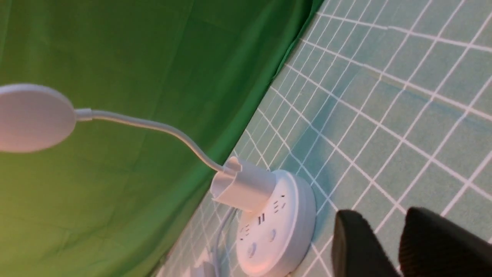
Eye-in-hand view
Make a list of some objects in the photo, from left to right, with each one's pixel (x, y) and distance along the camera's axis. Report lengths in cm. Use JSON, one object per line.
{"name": "green cloth backdrop", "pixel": [111, 199], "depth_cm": 70.3}
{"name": "white desk lamp", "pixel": [276, 227], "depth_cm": 39.4}

